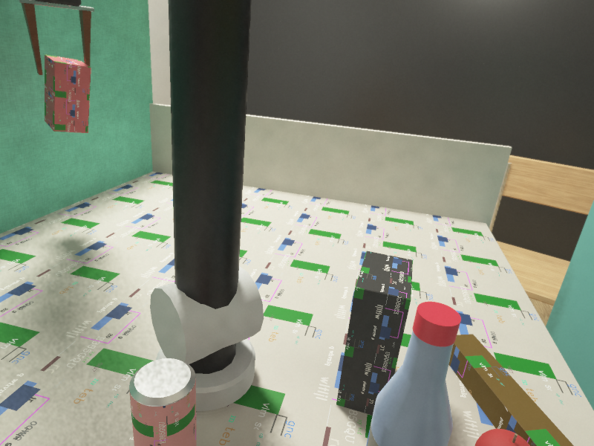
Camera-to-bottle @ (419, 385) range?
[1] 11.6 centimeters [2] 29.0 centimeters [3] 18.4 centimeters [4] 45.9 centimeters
2
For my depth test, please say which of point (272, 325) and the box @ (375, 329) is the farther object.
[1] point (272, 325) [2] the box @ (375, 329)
1
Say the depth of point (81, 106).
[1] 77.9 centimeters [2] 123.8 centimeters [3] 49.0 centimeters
1
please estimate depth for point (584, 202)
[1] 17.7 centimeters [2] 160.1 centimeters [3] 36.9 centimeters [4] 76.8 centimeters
2
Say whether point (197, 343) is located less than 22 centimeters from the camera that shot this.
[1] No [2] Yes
1
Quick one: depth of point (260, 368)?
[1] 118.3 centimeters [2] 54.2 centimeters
2
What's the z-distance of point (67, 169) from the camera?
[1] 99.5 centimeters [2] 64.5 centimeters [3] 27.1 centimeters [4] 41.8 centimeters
1
